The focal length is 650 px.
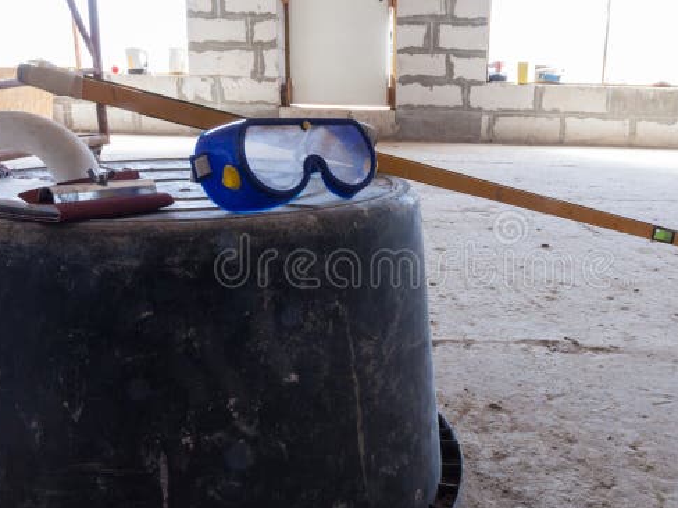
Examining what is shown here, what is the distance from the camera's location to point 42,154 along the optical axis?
0.71m

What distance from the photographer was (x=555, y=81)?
5457 millimetres

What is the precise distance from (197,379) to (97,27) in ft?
7.36

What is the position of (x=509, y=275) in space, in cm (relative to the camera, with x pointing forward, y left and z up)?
(177, -47, -6)

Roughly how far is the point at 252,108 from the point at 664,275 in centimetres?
443

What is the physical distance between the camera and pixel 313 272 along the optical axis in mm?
604

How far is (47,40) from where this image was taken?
6560mm

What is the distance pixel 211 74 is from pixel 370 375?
539 cm

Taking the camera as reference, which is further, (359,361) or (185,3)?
(185,3)

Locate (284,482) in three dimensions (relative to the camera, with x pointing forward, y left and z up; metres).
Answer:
(0.62, 0.05, -0.21)

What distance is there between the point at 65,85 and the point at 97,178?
99 millimetres

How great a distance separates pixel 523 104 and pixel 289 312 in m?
5.29

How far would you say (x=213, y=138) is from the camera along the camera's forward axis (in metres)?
0.59

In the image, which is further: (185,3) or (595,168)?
(185,3)

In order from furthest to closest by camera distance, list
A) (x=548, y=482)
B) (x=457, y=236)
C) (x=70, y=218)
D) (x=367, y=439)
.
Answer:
(x=457, y=236) → (x=548, y=482) → (x=367, y=439) → (x=70, y=218)

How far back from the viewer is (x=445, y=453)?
93 cm

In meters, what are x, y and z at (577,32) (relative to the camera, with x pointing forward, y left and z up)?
(5.75, -2.19, 2.04)

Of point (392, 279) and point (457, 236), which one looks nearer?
point (392, 279)

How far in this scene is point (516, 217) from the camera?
2.43 m

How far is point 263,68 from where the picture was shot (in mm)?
5593

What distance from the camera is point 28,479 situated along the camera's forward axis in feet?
1.95

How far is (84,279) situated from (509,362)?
2.93 ft

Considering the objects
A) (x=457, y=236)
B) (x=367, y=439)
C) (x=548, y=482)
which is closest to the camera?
(x=367, y=439)
